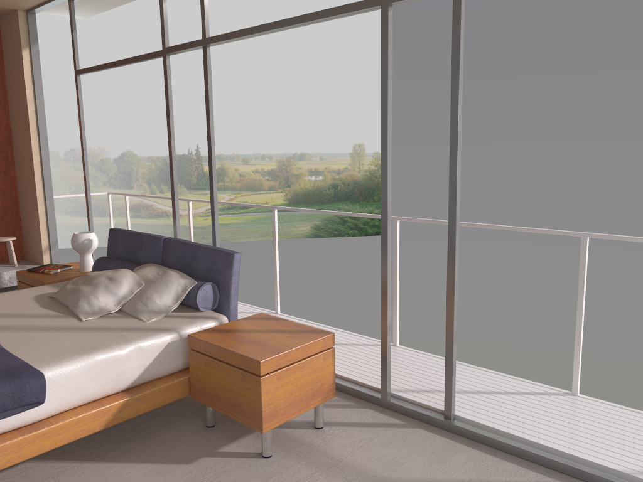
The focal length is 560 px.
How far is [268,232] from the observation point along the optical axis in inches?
944

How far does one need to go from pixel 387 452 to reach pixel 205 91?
2923 millimetres

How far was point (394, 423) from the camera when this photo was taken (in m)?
3.26

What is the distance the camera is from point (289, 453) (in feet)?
9.73

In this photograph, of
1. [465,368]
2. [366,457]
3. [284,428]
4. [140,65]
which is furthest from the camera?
[140,65]

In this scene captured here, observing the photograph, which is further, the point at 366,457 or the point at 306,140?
the point at 306,140

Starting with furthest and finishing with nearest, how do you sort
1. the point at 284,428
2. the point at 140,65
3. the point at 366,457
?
1. the point at 140,65
2. the point at 284,428
3. the point at 366,457

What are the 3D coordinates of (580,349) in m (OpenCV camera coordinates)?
(1.56, 0.66, 3.36)

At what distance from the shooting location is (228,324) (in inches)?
131

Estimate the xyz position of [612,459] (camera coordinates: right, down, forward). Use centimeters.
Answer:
(142, 107, 272)

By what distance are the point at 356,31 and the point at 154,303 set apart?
2174 cm

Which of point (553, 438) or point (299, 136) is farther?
point (299, 136)

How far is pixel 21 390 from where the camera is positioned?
258cm

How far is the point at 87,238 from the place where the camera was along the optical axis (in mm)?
4779

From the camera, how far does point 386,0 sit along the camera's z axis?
10.0 feet

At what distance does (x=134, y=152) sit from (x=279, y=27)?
20547 mm

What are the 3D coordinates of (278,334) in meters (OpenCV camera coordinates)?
(-0.24, 0.53, 3.14)

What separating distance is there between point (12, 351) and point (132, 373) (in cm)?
62

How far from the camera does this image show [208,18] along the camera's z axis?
4205 mm

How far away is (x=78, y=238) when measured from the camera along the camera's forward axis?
4760mm

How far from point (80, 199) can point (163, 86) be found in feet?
18.7

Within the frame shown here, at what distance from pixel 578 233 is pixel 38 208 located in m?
5.81

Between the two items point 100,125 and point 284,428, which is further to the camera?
point 100,125
